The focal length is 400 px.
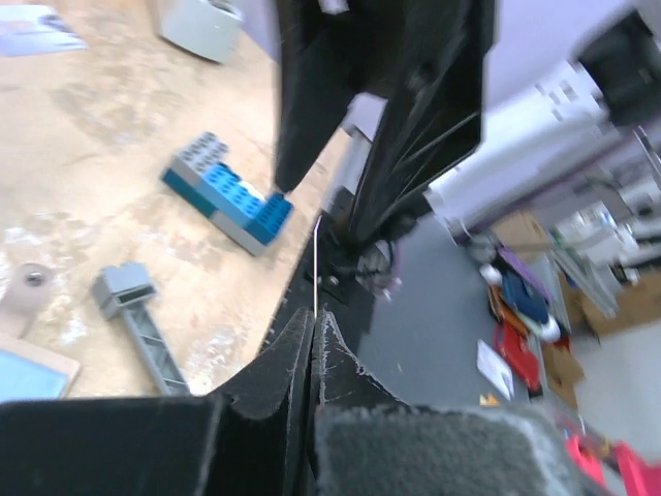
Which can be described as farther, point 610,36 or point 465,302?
point 465,302

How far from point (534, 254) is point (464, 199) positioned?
223 mm

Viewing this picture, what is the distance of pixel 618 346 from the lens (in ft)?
7.99

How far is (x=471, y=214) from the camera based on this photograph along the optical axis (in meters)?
0.83

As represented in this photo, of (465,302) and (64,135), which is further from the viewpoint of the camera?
(465,302)

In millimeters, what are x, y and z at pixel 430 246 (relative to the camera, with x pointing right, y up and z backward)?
(171, 9, -742)

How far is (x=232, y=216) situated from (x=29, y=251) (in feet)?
0.57

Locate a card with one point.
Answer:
(316, 253)

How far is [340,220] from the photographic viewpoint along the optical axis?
0.55 meters

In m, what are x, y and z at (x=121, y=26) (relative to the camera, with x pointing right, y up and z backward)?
(-0.257, 0.268, -0.474)

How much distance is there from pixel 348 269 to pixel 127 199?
0.894 ft

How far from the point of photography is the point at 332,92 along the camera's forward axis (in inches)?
8.52

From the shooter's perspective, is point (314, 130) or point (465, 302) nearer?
point (314, 130)

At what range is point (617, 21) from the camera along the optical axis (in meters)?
0.39

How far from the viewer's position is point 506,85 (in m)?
0.64

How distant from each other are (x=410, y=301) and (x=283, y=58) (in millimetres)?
469

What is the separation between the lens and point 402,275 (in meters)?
0.63

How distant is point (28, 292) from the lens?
274mm
